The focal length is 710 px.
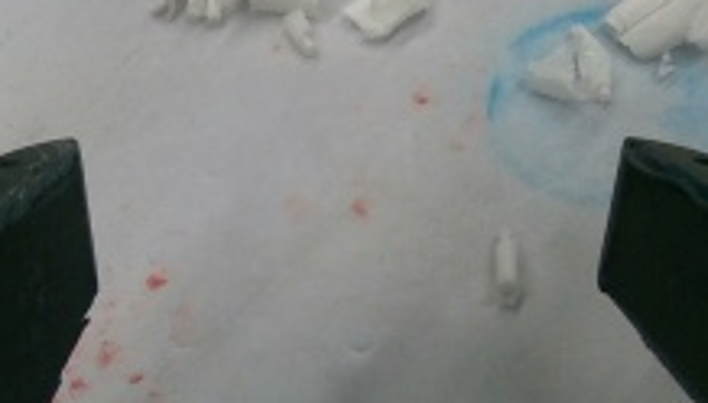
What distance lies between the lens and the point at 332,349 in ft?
0.43

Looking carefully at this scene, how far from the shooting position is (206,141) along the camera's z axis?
0.17 meters

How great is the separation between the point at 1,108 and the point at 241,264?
9.4cm

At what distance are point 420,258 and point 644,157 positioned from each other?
49 mm

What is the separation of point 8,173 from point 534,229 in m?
0.09

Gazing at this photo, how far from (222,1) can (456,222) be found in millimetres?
94

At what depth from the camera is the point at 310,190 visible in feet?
0.49

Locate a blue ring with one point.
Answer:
(599,95)

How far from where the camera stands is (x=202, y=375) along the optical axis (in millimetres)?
134

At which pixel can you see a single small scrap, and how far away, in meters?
[505,268], 0.131 meters

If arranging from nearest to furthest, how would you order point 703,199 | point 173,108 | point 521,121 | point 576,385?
point 703,199, point 576,385, point 521,121, point 173,108

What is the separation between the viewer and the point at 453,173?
0.14m

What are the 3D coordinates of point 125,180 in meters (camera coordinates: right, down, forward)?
(-0.054, -0.005, 0.164)

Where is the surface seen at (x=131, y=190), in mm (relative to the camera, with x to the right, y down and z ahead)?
(-52, -3, 162)

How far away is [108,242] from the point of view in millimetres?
156

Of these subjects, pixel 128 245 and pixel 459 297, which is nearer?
pixel 459 297

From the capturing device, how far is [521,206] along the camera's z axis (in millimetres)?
137

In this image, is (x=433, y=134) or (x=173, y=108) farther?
(x=173, y=108)

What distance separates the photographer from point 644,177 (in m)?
0.10
